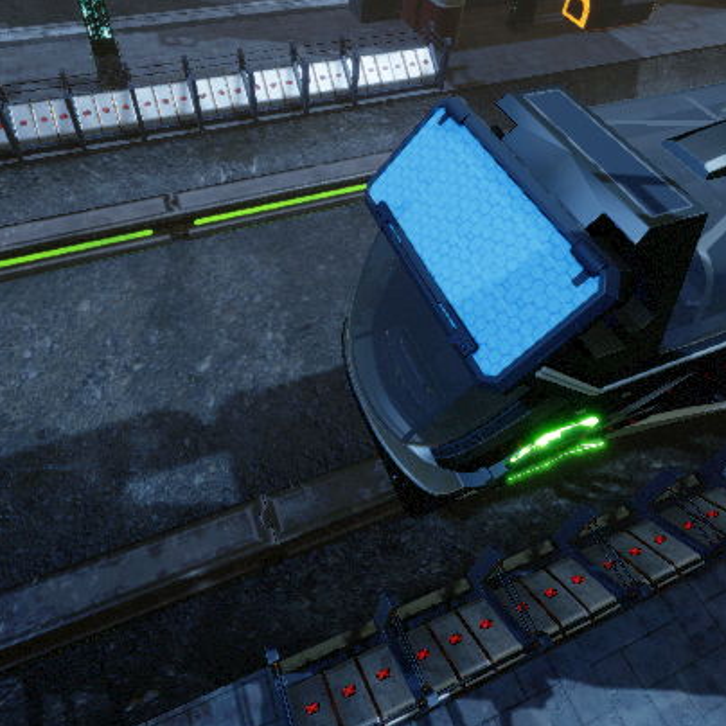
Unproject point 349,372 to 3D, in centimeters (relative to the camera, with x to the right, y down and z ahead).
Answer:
(-16, 6, 687)

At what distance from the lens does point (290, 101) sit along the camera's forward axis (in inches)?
490

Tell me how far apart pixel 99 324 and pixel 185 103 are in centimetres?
518

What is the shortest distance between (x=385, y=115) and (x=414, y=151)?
8.93 meters

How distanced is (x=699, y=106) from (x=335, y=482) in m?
6.37

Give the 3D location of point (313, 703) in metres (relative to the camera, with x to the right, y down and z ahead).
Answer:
(-0.49, 3.25, 6.12)

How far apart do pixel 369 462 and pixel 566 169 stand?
5.15m

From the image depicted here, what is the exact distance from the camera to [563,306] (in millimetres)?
4138

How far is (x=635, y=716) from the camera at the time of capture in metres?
6.71

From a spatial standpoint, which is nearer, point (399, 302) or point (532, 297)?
point (532, 297)

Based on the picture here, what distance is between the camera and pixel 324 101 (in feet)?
41.4

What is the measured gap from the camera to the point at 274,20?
15.1m

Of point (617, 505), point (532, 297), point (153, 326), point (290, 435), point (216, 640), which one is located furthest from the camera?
point (153, 326)

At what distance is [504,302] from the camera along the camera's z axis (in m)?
4.47

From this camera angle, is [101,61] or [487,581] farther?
[101,61]

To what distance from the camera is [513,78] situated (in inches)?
554

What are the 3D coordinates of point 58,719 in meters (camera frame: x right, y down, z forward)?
(-3.36, 3.84, 6.92)

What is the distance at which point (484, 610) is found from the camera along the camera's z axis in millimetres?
6772

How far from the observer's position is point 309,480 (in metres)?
8.24

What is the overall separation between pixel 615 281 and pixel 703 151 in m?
2.36

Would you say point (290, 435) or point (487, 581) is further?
point (290, 435)

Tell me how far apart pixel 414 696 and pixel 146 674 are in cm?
330

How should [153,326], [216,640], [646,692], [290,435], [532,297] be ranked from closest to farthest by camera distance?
[532,297] → [646,692] → [216,640] → [290,435] → [153,326]
